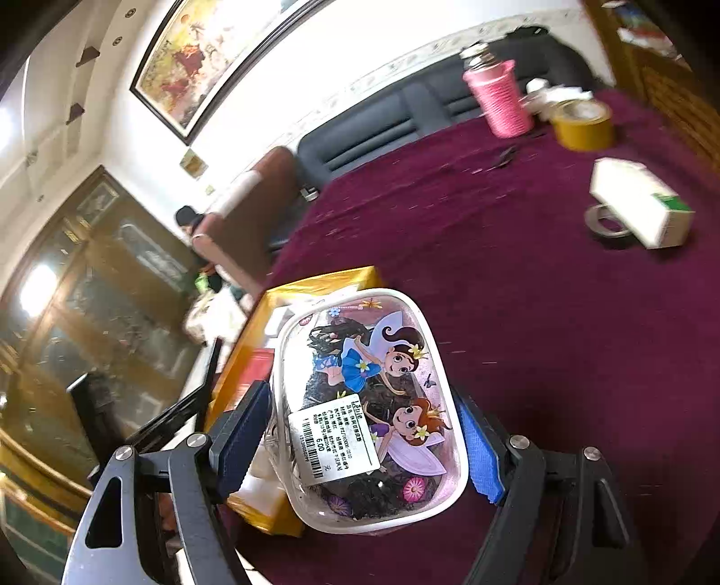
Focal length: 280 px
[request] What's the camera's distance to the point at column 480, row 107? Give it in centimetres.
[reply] 99.0 cm
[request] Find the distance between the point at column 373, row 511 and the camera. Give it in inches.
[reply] 3.3 in
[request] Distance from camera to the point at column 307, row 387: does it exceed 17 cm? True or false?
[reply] false
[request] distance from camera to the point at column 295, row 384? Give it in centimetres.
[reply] 11.4 cm
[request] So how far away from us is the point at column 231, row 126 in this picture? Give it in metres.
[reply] 1.639 m
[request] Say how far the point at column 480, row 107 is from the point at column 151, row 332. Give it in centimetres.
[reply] 349.5 cm
